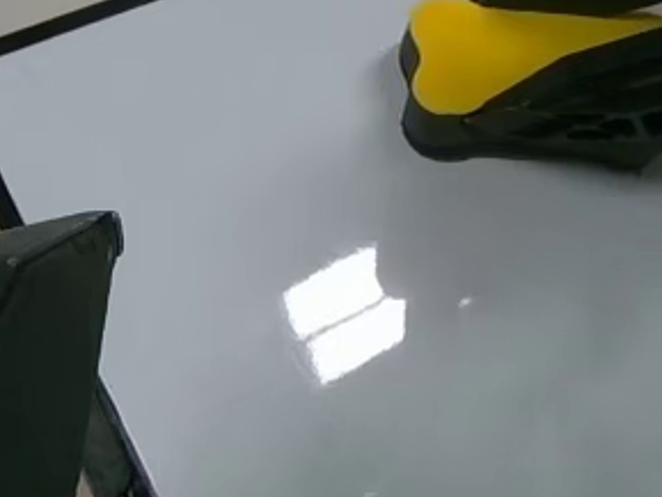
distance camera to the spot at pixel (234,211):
18.7 centimetres
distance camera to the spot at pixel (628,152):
19.4 centimetres
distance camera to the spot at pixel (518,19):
19.0 centimetres
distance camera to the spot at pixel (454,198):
19.8 centimetres
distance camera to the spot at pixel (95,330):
9.5 centimetres
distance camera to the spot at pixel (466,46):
18.8 centimetres
